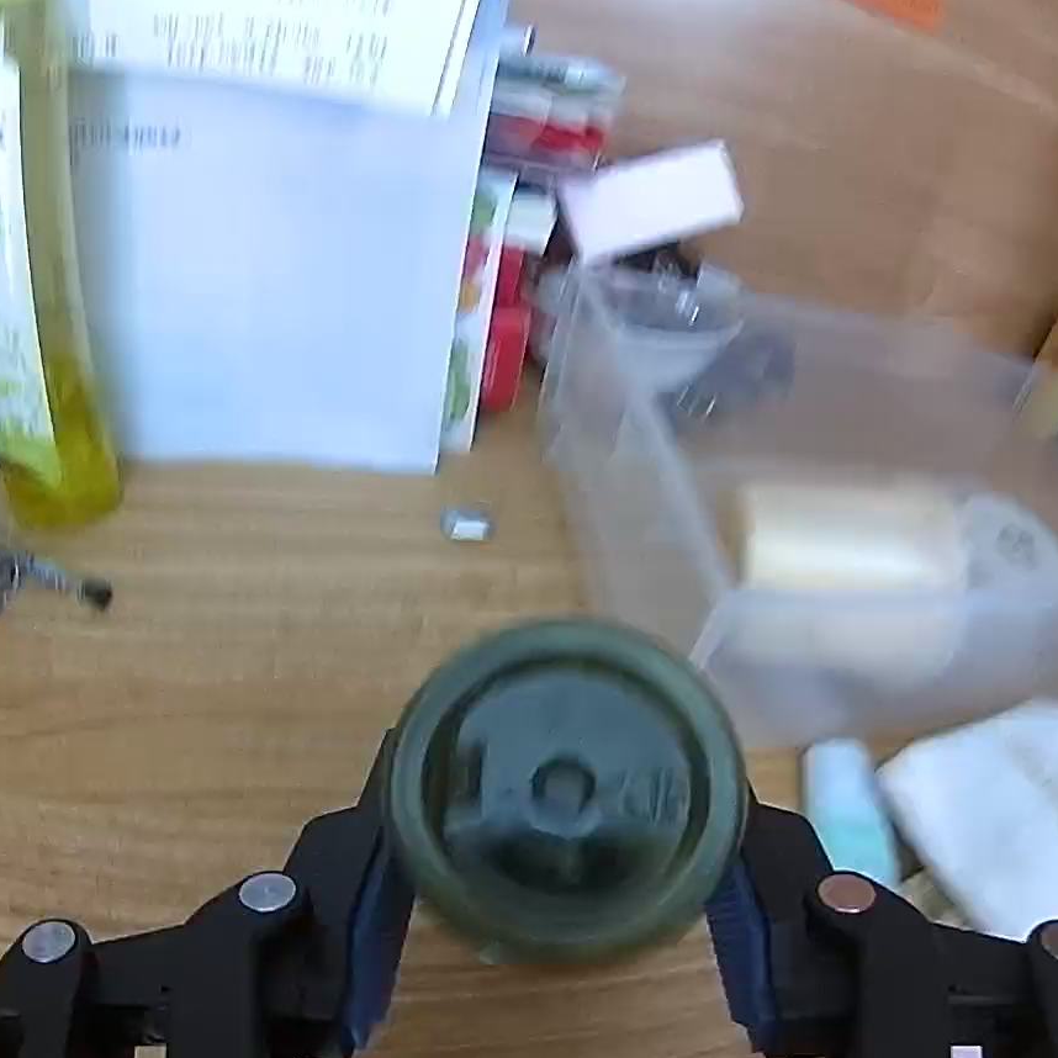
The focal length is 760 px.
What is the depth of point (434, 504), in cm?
25.9
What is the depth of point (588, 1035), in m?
0.145
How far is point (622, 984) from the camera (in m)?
0.155
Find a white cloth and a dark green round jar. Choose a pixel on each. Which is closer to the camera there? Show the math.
White cloth: pixel (979, 798), depth ≈ 17.8 cm
Dark green round jar: pixel (569, 793), depth ≈ 8.4 cm
Comparison: 8.4 < 17.8
Answer: dark green round jar
